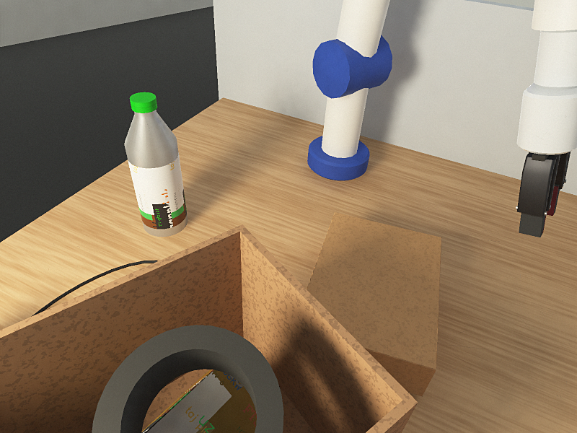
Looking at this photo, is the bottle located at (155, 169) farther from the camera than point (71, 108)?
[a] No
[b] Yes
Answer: [a] No
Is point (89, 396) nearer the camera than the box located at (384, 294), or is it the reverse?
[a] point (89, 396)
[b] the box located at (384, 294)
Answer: [a] point (89, 396)
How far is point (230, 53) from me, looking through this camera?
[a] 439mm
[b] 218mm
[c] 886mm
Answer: [c] 886mm
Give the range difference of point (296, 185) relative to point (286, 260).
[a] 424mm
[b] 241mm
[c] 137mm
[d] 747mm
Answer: [c] 137mm
